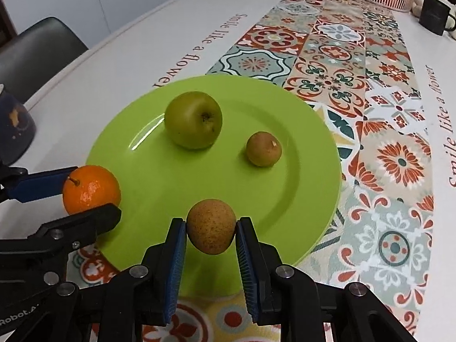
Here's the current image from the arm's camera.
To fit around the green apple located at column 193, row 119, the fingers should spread 5 centimetres.
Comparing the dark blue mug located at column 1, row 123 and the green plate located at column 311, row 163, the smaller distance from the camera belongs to the green plate.
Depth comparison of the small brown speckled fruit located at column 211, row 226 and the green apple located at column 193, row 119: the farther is the green apple.
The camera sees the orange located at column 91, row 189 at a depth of 14 centimetres.
